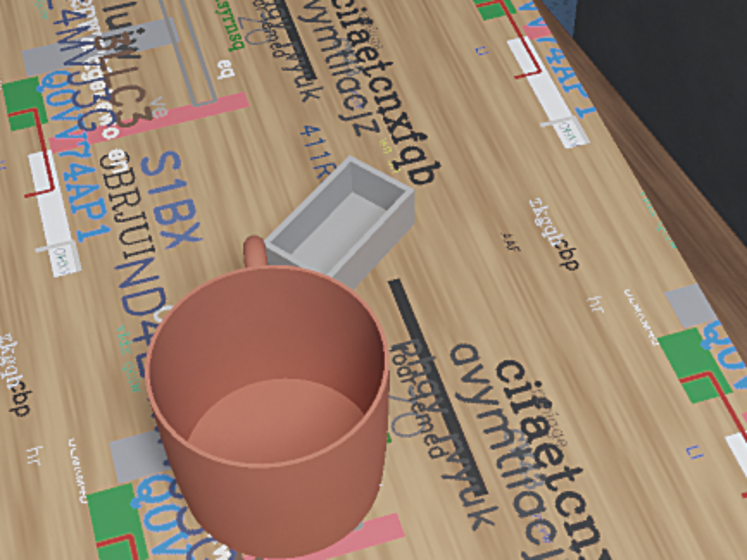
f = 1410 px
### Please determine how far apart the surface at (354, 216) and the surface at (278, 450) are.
6 inches.

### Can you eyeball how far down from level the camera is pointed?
52°.

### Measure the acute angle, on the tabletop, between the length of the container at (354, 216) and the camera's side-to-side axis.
54°.

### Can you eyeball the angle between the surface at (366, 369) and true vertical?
2°.

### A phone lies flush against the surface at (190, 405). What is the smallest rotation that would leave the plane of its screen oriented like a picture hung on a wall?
4°.

